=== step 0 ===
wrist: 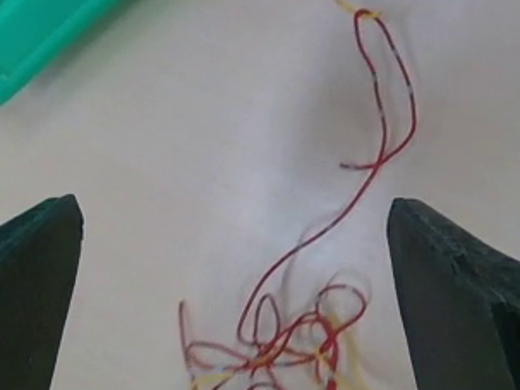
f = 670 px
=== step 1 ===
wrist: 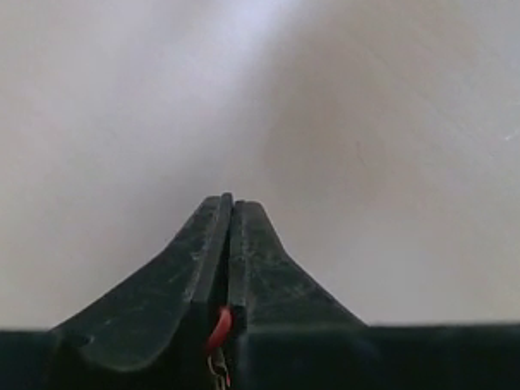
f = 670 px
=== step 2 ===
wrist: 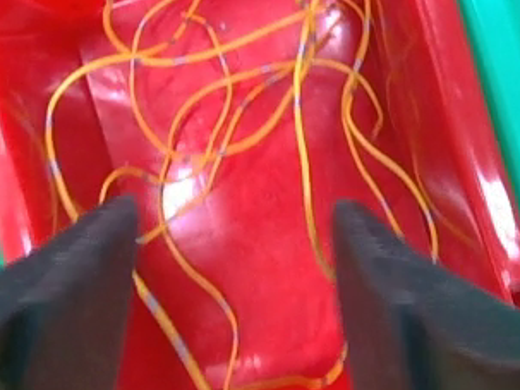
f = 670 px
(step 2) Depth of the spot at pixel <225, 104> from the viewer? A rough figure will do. 227 mm
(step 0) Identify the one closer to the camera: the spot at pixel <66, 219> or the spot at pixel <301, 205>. the spot at pixel <66, 219>
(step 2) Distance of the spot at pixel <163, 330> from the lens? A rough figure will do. 231 mm
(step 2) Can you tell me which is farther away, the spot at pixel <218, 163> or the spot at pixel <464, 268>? the spot at pixel <218, 163>
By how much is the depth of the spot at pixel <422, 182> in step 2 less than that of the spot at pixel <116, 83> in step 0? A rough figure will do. 75 mm
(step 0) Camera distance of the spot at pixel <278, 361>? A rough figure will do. 280 mm
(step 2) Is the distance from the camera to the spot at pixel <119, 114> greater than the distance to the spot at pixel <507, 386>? yes
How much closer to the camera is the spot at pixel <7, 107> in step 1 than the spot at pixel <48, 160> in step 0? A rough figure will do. 107 mm
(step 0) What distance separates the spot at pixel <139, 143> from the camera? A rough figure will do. 279 mm
